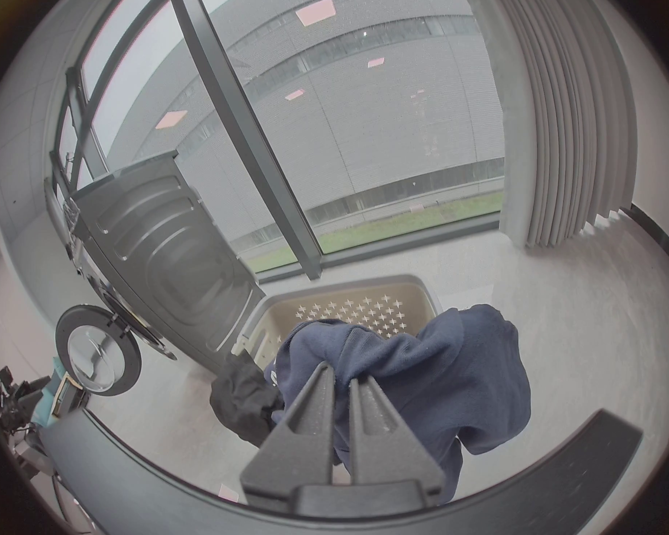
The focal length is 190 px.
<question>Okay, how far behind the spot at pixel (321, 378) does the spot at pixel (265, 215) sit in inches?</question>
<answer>35.8 inches.</answer>
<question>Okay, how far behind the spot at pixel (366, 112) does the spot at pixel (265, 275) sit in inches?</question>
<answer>24.5 inches.</answer>
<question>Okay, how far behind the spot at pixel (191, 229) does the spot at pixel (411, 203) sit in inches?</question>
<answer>14.2 inches.</answer>
